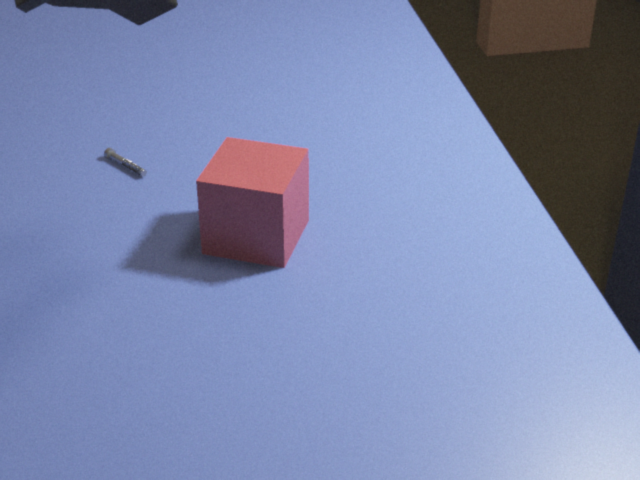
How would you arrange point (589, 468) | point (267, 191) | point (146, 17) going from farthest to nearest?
point (267, 191) > point (146, 17) > point (589, 468)

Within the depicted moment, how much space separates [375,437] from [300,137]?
23.0 cm

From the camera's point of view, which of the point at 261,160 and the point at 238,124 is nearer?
the point at 261,160

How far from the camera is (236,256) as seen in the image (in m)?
0.49

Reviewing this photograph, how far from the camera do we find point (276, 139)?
0.58 meters

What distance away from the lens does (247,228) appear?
1.563ft

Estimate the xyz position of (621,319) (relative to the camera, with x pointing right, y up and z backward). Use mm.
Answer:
(402, -106, -1389)

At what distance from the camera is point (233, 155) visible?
487mm

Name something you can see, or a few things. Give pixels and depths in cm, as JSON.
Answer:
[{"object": "block", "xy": [254, 201], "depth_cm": 46.7}]

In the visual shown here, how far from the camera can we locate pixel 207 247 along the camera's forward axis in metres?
0.49

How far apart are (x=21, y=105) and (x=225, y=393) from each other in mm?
278

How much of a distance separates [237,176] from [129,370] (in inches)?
4.02

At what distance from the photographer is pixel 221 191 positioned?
0.47m

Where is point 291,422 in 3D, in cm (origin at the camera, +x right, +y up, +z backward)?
(-1.1, -7.1, -40.3)

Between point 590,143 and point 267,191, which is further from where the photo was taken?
point 590,143

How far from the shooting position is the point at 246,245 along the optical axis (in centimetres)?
48.2

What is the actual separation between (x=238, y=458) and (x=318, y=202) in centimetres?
17.5

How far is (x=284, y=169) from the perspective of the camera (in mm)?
477
